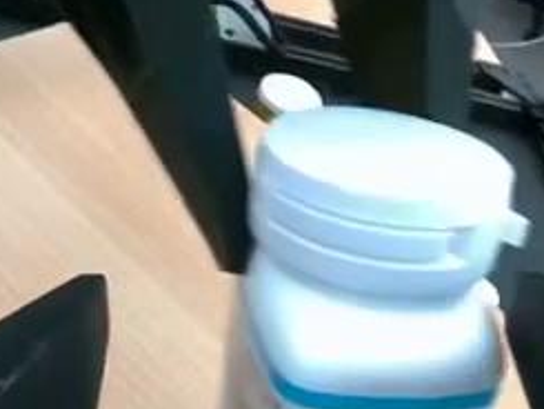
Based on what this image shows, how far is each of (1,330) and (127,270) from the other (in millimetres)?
162

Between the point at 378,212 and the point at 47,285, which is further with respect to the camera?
the point at 47,285

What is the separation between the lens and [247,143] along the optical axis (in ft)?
1.031

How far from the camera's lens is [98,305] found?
99 millimetres

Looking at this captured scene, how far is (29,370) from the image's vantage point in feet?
0.249

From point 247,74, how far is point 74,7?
0.495m

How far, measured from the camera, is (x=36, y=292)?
0.736 ft

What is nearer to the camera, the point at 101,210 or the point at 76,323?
the point at 76,323

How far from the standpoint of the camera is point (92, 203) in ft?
0.849

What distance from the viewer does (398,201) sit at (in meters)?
0.096

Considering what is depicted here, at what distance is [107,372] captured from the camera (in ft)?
0.704

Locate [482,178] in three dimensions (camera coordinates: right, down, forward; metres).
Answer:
(0.030, -0.004, 0.104)

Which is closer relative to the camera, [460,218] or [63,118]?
[460,218]

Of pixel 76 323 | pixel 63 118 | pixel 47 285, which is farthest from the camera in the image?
pixel 63 118

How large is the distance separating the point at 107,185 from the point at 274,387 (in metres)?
0.182

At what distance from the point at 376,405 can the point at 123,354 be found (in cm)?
13.8

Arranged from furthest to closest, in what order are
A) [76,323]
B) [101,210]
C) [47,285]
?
[101,210], [47,285], [76,323]

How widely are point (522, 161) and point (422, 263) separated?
24.55 inches

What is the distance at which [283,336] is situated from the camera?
9.8 centimetres

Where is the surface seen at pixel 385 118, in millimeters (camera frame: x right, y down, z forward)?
(19, -14, 121)

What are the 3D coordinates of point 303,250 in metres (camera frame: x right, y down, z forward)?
(0.004, 0.006, 0.099)

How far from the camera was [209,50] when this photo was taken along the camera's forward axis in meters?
0.115

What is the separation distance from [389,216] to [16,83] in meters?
0.233
